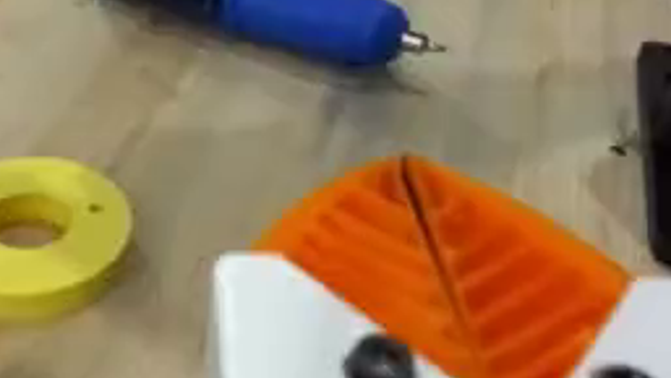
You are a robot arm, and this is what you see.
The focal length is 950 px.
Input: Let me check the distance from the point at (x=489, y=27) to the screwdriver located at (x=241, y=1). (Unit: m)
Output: 0.165 meters.
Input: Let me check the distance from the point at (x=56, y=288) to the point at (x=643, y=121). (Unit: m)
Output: 0.329 meters.
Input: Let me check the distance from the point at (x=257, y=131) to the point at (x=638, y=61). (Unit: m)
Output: 0.237 meters.
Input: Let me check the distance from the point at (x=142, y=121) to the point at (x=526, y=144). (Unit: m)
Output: 0.199 meters.
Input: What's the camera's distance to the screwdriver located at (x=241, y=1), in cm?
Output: 53.9 centimeters.
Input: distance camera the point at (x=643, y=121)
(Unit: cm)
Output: 53.7 centimeters.
